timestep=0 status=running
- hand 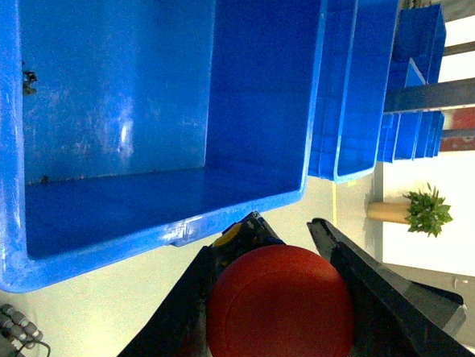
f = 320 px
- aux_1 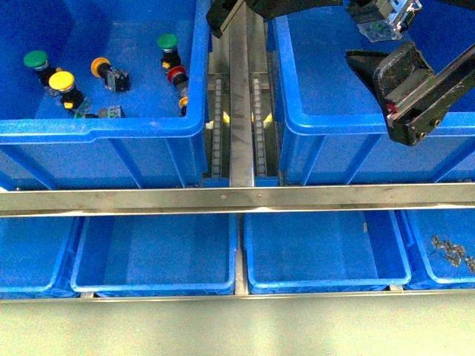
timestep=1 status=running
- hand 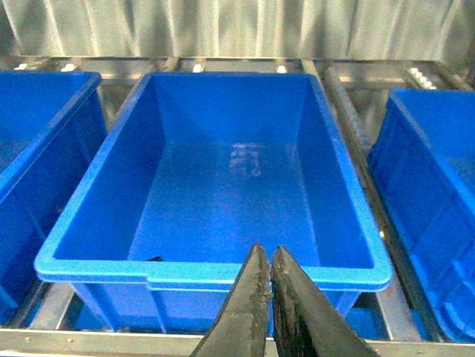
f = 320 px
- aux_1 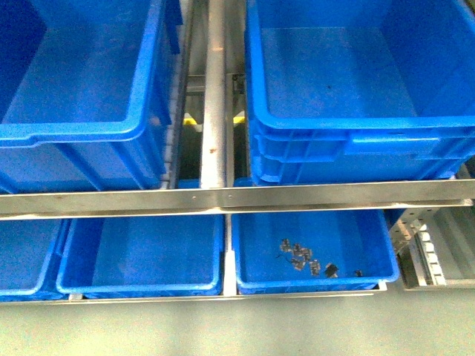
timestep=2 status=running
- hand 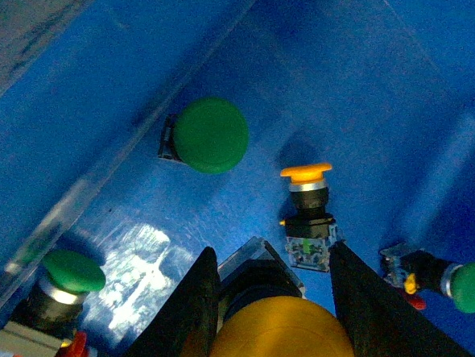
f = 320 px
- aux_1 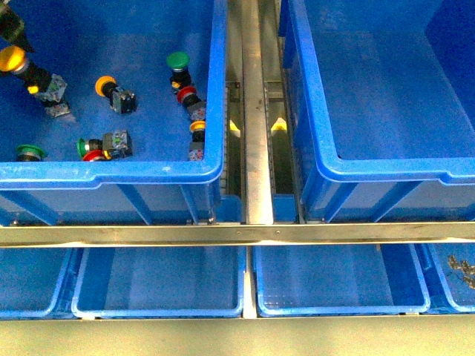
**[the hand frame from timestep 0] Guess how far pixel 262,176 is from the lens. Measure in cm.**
About 44.5 cm.

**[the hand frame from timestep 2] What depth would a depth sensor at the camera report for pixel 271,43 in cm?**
About 24.4 cm.

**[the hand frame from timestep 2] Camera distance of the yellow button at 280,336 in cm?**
About 7.5 cm.

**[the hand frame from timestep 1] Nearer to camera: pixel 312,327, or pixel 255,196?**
Pixel 312,327.

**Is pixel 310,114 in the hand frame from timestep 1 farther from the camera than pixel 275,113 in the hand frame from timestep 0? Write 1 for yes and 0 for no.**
1

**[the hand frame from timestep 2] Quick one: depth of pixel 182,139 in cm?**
About 15.5 cm.

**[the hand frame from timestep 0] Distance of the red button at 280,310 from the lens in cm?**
About 7.3 cm.

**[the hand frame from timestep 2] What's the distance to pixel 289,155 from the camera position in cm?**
About 25.7 cm.

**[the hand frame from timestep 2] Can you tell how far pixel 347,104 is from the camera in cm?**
About 27.7 cm.

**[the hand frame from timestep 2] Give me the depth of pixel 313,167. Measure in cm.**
About 22.5 cm.

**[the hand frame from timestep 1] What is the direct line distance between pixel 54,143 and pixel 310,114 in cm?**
About 46.6 cm.

